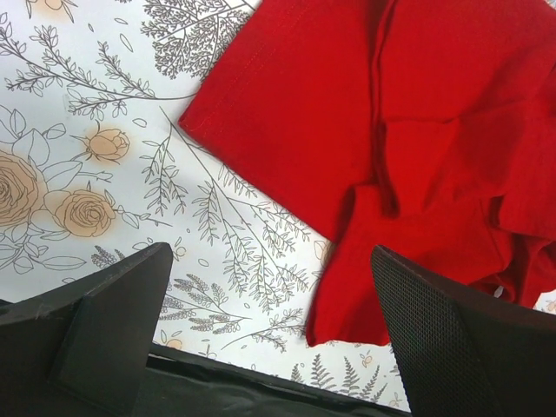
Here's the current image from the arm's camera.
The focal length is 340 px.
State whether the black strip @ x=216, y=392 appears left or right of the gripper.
Left.
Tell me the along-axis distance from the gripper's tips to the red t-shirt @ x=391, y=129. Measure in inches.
Approximately 4.3 inches.
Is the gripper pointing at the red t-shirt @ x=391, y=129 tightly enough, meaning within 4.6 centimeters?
No.
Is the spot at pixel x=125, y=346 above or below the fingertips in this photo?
Below.
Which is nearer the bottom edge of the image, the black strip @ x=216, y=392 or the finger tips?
The black strip @ x=216, y=392.
